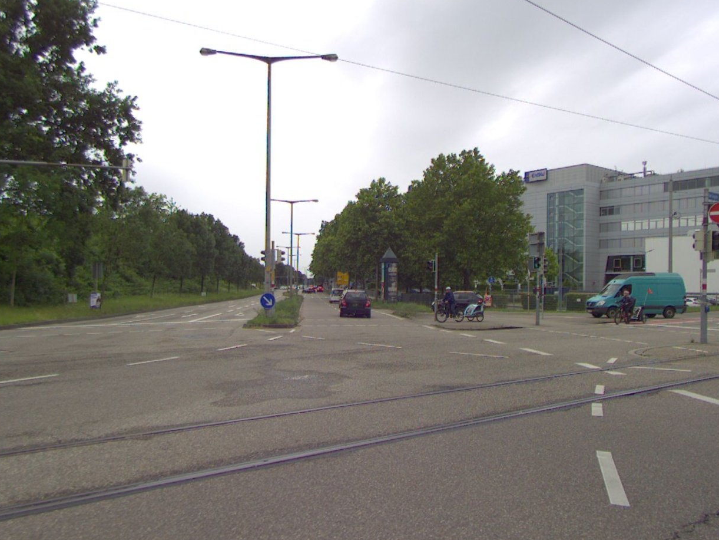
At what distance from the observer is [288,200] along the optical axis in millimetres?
57734

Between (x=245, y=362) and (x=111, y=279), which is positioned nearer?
(x=245, y=362)

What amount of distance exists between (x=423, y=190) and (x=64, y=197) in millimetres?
40589

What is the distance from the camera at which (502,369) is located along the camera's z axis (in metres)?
9.87

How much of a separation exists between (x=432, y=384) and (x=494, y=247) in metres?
51.8

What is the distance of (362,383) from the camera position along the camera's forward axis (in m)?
8.23

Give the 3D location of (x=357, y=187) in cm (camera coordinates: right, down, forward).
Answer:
(-35, -846, 6249)

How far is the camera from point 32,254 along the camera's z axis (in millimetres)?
44213

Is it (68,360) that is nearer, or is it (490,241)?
(68,360)

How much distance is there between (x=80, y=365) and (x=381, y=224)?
5036 cm

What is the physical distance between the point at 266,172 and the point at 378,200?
39.3 metres

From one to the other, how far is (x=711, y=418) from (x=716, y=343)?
9.01 meters

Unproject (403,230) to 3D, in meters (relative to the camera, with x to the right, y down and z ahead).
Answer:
(4.32, -3.77, 59.60)

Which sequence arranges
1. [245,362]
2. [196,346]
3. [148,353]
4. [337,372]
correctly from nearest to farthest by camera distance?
[337,372] < [245,362] < [148,353] < [196,346]

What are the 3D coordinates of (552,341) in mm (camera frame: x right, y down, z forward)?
(4668, 1676, 14635)

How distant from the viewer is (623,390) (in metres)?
8.18

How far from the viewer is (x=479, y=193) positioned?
5937 cm

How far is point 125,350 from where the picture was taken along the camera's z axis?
11570 mm

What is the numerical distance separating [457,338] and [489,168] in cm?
5104

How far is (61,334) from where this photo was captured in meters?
15.5

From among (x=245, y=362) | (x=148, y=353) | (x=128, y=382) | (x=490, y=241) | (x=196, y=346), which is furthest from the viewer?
(x=490, y=241)

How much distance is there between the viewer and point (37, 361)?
10.00 meters

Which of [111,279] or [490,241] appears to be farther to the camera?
[490,241]
